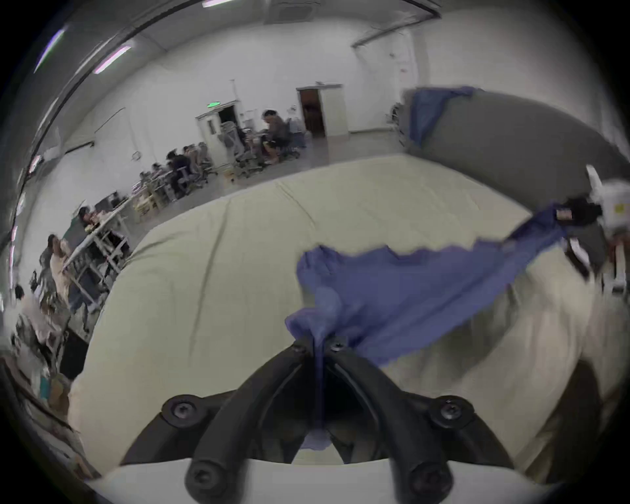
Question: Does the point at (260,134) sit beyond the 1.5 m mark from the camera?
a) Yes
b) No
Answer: a

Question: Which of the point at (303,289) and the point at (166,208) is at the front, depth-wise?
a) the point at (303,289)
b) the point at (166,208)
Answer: a

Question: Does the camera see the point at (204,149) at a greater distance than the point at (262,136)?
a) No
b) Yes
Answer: b

